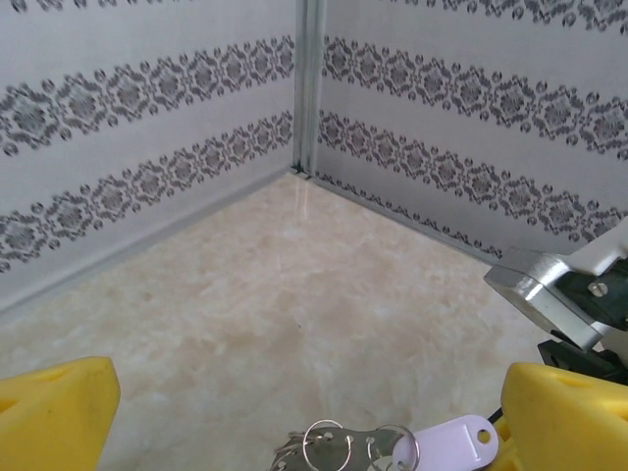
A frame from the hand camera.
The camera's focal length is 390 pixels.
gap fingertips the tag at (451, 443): 11.8 cm
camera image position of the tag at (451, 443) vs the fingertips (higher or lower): lower
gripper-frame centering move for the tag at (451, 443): right by 6.4 cm, then down by 8.8 cm
